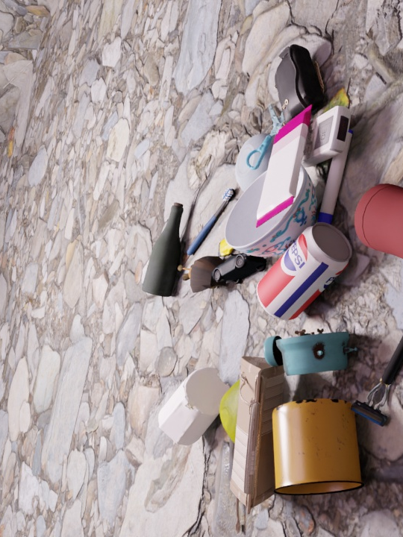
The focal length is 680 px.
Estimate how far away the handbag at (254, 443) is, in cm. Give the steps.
Endpoints: (261, 357), (248, 510)
Real size ≈ 18.4 cm
Apparent size = √((261 − 248)² + (510 − 357)²) = 154 px
Distance = focal length × real size / apparent size = 680 × 18.4 / 154 = 81.2 cm
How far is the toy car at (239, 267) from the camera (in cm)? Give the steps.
Endpoints: (214, 282), (260, 256)
Real size ≈ 8.1 cm
Apparent size = √((260 − 214)² + (282 − 256)²) = 53 px
Distance = focal length × real size / apparent size = 680 × 8.1 / 53 = 103.9 cm
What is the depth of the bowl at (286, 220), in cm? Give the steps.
Endpoints: (306, 171), (230, 246)
Real size ≈ 14.5 cm
Apparent size = √((306 − 230)² + (246 − 171)²) = 107 px
Distance = focal length × real size / apparent size = 680 × 14.5 / 107 = 92.1 cm
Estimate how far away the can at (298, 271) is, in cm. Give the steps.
Endpoints: (341, 231), (267, 312)
Real size ≈ 14.2 cm
Apparent size = √((341 − 267)² + (312 − 231)²) = 110 px
Distance = focal length × real size / apparent size = 680 × 14.2 / 110 = 87.8 cm
